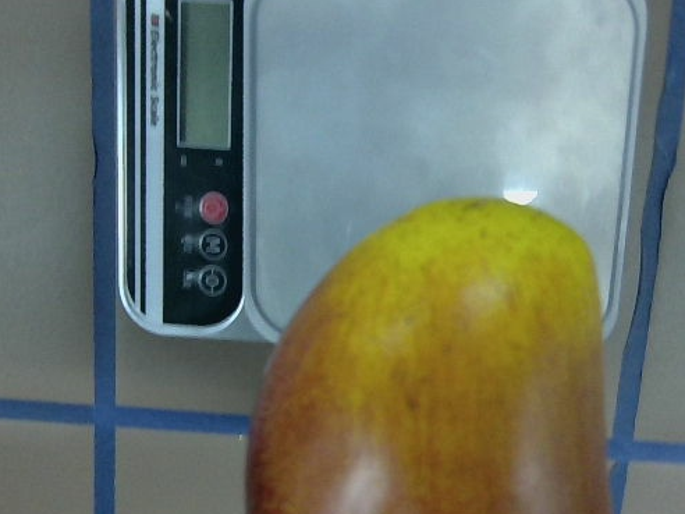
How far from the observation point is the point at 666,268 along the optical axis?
10.82 inches

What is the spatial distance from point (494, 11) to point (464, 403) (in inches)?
6.44

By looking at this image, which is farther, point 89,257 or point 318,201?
point 89,257

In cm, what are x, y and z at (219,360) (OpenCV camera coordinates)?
(-5.4, 4.5, 28.3)

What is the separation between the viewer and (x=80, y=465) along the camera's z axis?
0.29m

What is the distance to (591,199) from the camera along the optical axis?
0.23 meters

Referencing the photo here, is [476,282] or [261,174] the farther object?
[261,174]

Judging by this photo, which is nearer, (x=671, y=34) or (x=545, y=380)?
(x=545, y=380)

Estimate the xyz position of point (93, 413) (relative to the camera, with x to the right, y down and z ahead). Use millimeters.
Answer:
(-111, 70, 287)

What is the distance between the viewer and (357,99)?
0.23 metres

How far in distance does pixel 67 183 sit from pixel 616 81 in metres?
0.22

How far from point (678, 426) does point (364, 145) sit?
0.622ft

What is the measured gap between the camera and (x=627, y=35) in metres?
0.23

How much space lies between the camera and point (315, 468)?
109 millimetres

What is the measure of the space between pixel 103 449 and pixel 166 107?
0.15 metres

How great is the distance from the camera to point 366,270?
0.12m

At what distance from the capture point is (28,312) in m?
0.28

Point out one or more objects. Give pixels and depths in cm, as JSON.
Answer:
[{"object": "mango", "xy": [437, 413], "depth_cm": 10.8}]
